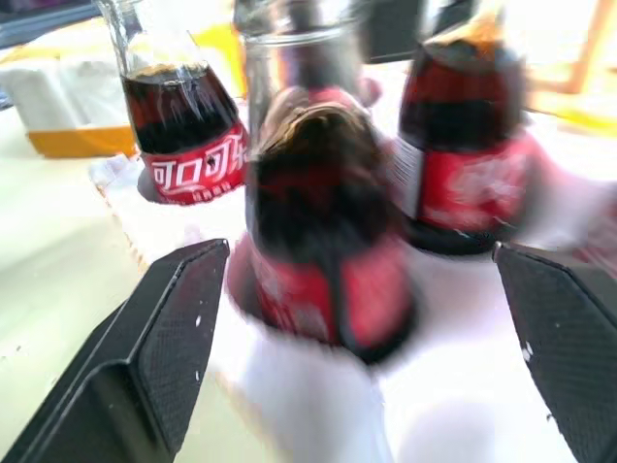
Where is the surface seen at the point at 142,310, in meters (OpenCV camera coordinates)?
(-0.028, 0.013, 0.063)

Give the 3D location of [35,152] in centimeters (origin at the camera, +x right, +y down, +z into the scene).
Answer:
(-33.2, -9.6, 45.7)

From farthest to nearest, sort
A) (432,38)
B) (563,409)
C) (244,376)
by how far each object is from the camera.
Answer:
(432,38)
(244,376)
(563,409)

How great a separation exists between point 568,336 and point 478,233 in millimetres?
87

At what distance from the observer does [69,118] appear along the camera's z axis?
39.2 cm

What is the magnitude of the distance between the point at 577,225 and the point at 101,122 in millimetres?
413

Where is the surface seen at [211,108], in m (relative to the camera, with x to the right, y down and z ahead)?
(-0.041, -0.052, 0.161)

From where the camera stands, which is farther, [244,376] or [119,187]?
[119,187]

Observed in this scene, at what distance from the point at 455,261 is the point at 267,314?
0.259 feet

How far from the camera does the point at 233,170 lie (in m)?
0.172

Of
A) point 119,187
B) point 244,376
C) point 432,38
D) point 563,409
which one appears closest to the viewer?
point 563,409

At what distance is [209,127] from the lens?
163mm

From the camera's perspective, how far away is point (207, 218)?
0.158 metres

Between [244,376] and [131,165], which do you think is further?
[131,165]

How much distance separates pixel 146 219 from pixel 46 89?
0.319 m

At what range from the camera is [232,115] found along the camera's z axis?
0.552ft

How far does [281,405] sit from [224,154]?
0.112 m

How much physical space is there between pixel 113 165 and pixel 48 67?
26.2 centimetres

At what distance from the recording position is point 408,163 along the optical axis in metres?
0.156

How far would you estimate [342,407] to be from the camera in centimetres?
8.9

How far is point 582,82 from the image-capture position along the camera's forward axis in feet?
1.065

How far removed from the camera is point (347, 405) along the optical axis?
90 millimetres
